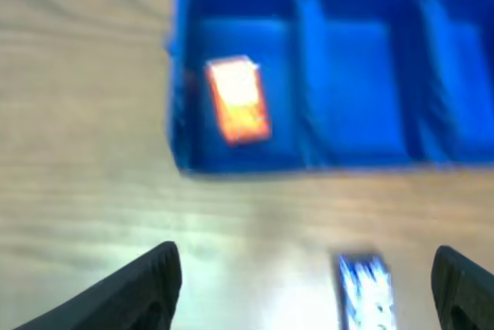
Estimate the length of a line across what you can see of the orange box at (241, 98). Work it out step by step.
Physical size ≈ 3.8 cm
Endpoints: (214, 104), (263, 94)
Size in pixels = √((263 − 214)² + (104 − 94)²) = 50 px
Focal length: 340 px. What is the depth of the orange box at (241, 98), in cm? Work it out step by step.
Depth = focal length × physical size ÷ size in pixels = 340 × 3.8 ÷ 50 = 25.8 cm
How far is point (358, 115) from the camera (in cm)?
32.0
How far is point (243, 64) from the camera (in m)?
0.270
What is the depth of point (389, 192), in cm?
30.5
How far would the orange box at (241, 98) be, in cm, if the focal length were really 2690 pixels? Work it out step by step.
Depth = focal length × physical size ÷ size in pixels = 2690 × 3.8 ÷ 50 = 204.4 cm
